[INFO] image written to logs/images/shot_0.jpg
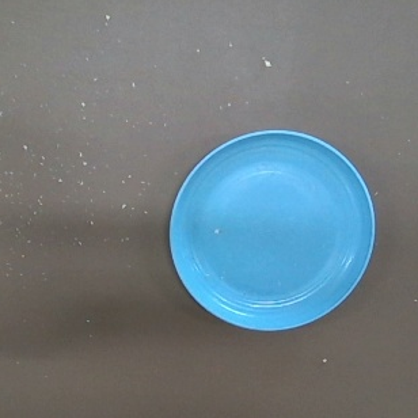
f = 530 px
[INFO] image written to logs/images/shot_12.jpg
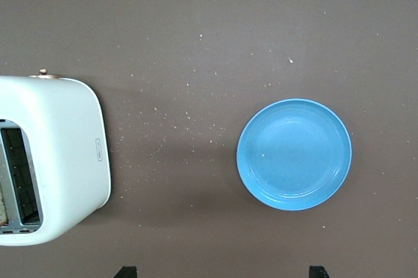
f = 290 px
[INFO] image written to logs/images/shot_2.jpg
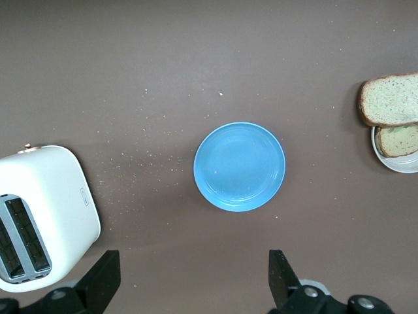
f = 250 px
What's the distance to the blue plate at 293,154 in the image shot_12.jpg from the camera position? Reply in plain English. Roughly 0.519 m from the viewpoint.
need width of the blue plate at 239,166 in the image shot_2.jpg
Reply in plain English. Close to 0.198 m.
